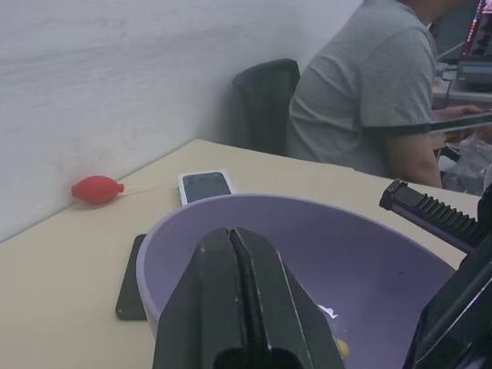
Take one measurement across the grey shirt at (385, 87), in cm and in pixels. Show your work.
True size ≈ 29.7 cm
Opposite edges: (304, 70), (431, 97)
Apparent size = √((431 − 304)² + (97 − 70)²) = 130 px
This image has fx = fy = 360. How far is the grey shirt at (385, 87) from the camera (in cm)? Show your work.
Depth = focal length × true size / apparent size = 360 × 29.7 / 130 = 82.2 cm
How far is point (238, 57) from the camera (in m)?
0.925
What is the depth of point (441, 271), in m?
0.194
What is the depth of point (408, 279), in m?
0.210
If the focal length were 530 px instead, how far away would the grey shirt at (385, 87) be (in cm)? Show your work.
Depth = focal length × true size / apparent size = 530 × 29.7 / 130 = 121.1 cm
